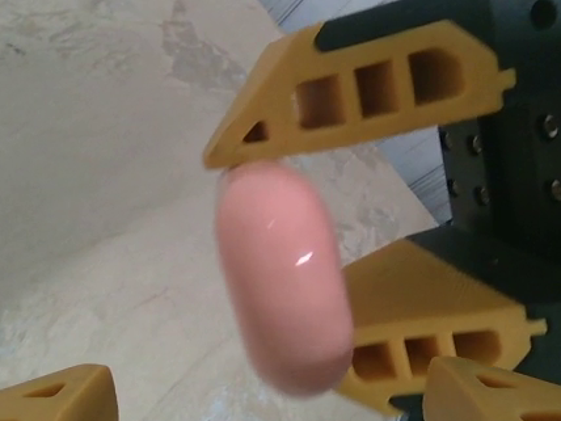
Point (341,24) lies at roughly 9.9 cm from the camera.
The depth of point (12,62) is 31.4 cm.
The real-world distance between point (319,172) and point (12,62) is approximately 29.0 cm.
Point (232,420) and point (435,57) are 25.3 cm apart.
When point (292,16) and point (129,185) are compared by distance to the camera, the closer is point (129,185).
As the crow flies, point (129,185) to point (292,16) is 44.0 cm.
